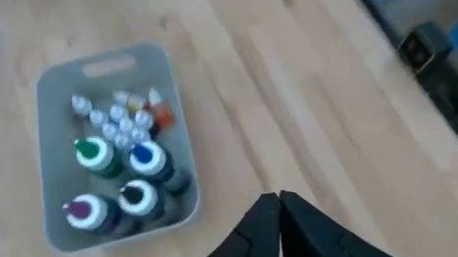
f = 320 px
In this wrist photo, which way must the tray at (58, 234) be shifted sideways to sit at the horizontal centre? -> right
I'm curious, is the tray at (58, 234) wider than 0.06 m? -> yes
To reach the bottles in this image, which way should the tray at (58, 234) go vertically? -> up
